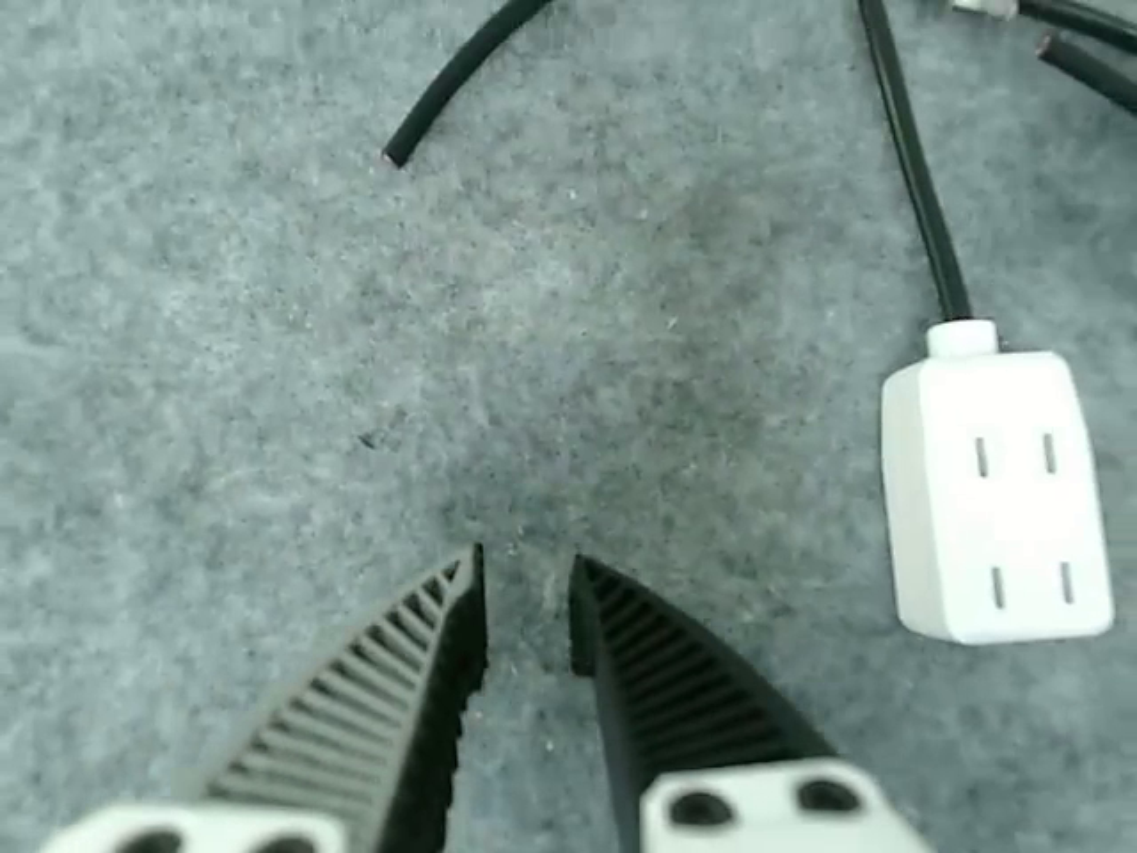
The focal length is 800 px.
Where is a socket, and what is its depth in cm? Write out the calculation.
Pixel: (993, 489)
Edges: (973, 322), (1009, 641)
Size in the image = √((1009 - 973)² + (641 - 322)²) = 321 px
Physical size ≈ 5.1 cm
Depth = focal length · physical size / size in the image = 800 · 5.1 / 321 = 12.7 cm
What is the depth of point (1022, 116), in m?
0.15
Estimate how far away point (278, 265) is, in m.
0.14
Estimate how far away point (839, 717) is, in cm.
13.6
